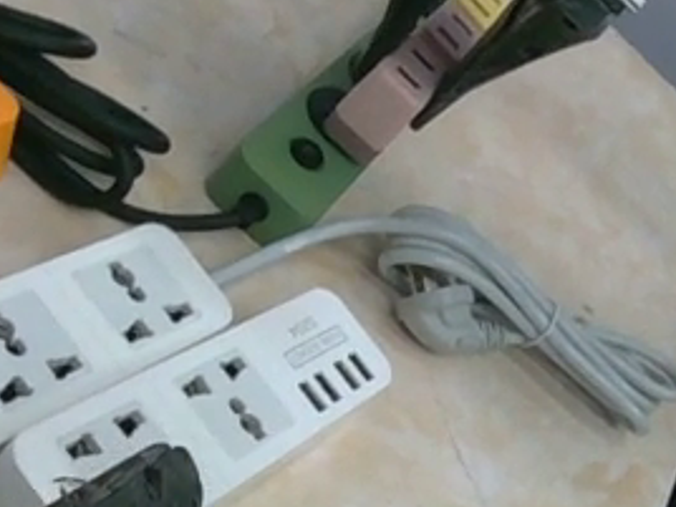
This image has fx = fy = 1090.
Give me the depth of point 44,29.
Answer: 42.9 centimeters
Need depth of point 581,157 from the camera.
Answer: 66.4 centimeters
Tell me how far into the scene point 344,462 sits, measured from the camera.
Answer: 43.2 centimeters
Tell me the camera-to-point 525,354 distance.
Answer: 52.7 centimeters
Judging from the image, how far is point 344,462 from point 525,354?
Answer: 13.5 centimeters
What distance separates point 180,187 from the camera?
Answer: 47.3 centimeters
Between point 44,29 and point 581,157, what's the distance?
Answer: 34.9 centimeters
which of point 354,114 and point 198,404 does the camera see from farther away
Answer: point 354,114
